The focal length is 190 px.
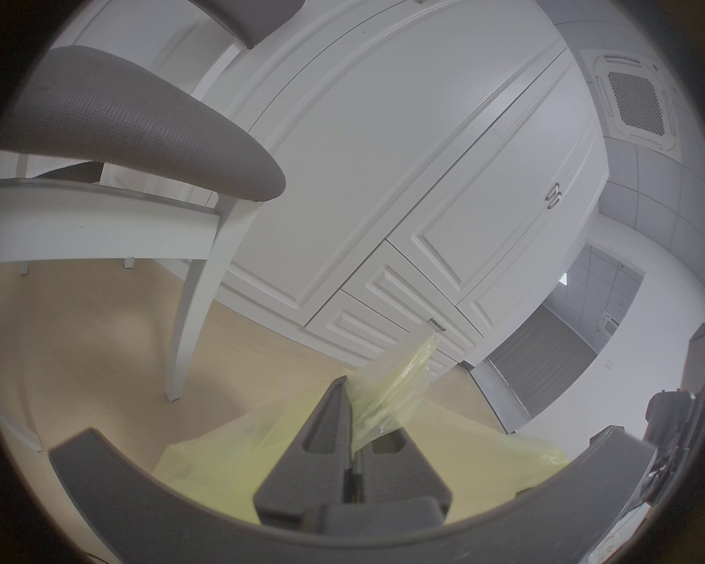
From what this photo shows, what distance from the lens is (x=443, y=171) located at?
40.2 centimetres

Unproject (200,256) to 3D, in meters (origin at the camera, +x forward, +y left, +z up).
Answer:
(0.125, 0.120, 0.021)

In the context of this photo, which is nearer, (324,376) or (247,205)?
(247,205)

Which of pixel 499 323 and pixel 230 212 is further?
pixel 499 323

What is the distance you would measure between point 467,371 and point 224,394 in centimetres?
264.6

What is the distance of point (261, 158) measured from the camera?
0.099 meters

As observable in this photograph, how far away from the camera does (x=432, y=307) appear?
62.6cm

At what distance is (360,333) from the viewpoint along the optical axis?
631 millimetres

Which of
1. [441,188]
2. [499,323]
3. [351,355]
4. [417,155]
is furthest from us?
[499,323]

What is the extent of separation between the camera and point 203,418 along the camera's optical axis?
0.260m

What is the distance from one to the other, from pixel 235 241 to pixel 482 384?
310.0 centimetres

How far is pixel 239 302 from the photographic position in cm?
50.9

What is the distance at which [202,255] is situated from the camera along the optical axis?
0.126 metres

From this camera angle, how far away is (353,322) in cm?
60.0

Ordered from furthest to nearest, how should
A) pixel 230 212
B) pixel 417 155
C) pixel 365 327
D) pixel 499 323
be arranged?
pixel 499 323, pixel 365 327, pixel 417 155, pixel 230 212

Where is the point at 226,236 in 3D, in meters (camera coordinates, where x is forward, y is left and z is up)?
(0.134, 0.101, 0.037)

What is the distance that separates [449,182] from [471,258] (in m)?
0.259

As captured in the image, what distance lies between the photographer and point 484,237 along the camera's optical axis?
20.37 inches

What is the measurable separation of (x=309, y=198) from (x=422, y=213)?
0.916 feet

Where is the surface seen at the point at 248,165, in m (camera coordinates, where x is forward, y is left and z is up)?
(0.088, 0.059, 0.066)

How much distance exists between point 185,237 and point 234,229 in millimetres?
40

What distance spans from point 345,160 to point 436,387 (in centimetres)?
136.1
